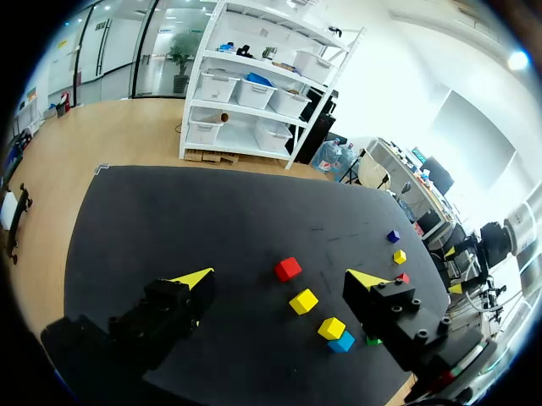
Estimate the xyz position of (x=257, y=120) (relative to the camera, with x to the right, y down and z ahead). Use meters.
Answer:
(-0.220, -0.889, 1.680)

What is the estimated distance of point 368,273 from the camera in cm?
38.4

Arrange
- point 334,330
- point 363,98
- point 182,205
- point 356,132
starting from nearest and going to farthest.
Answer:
point 334,330
point 182,205
point 363,98
point 356,132

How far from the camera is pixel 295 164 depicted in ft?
6.686

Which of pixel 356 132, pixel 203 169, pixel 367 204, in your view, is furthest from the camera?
pixel 356 132

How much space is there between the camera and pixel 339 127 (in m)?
2.313

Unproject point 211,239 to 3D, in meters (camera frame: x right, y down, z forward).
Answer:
(-0.117, 0.057, 0.289)

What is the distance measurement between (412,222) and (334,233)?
1.878 meters

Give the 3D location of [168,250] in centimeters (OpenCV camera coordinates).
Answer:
(-17.7, 7.0, 23.9)

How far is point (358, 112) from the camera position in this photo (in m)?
2.155

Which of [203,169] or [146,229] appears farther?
[203,169]

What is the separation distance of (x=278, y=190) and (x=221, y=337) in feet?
1.155

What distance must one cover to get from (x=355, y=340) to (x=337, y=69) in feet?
5.584

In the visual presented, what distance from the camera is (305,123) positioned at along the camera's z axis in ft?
4.978

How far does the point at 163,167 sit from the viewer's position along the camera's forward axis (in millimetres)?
341

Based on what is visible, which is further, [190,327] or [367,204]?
[367,204]

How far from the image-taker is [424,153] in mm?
2474

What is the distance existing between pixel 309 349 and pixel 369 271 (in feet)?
0.850

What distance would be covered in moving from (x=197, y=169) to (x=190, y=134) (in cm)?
117.0

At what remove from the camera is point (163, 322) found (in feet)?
0.154

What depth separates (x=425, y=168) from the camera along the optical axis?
202.7 cm

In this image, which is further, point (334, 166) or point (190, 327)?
point (334, 166)

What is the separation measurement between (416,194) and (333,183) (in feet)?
9.019
